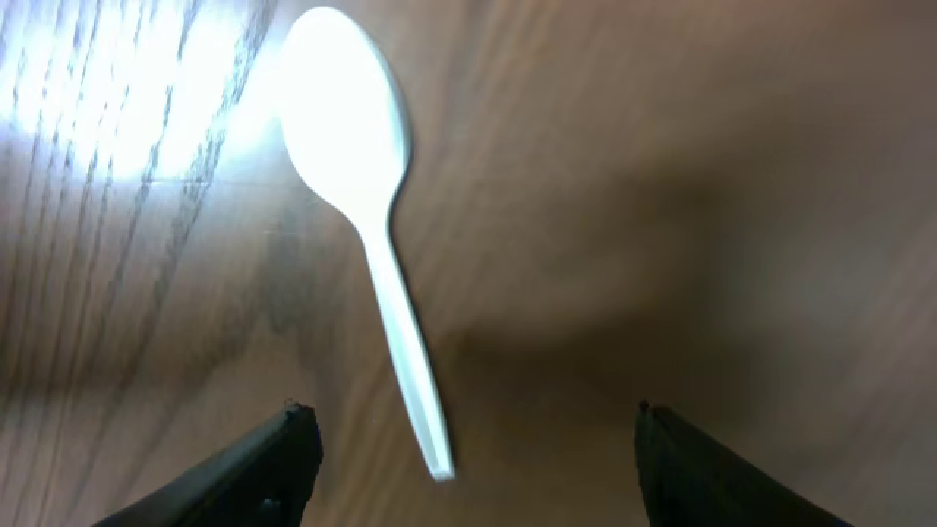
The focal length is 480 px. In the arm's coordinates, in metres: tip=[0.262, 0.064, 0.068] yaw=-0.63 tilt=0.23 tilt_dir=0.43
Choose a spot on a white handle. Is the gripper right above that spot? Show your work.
White handle: at (404, 338)
Spot straight below the gripper: (443, 301)
Error right in the picture ≈ -0.014 m
Error up in the picture ≈ -0.014 m
Picture right, in the arm's axes = (cos(yaw), sin(yaw)) = (cos(-0.63), sin(-0.63)) = (0.808, -0.589)
Picture up, in the arm's axes = (-sin(yaw), cos(yaw)) = (0.589, 0.808)
Move = error right · picture right + error up · picture up = -0.014 · (0.808, -0.589) + (-0.014) · (0.589, 0.808) = (-0.020, -0.003) m
New position = tip + move = (0.262, 0.064) + (-0.020, -0.003) = (0.242, 0.061) m
Length of the move = √((-0.020)² + (-0.003)²) = 0.02022 m
Lined up (within 0.02 m)? 0.02022 ≥ 0.02, so no
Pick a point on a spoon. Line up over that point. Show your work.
Spoon: at (343, 119)
Spot straight below the gripper: (443, 301)
Error right in the picture ≈ -0.033 m
Error up in the picture ≈ 0.062 m
Picture right, in the arm's axes = (cos(yaw), sin(yaw)) = (cos(-0.63), sin(-0.63)) = (0.808, -0.589)
Picture up, in the arm's axes = (-sin(yaw), cos(yaw)) = (0.589, 0.808)
Move = error right · picture right + error up · picture up = -0.033 · (0.808, -0.589) + 0.062 · (0.589, 0.808) = (0.010, 0.070) m
New position = tip + move = (0.262, 0.064) + (0.010, 0.070) = (0.272, 0.134) m
Length of the move = √(0.010² + 0.070²) = 0.071 m
Lined up to begin with (within 0.02 m)? 0.071 ≥ 0.02, so no
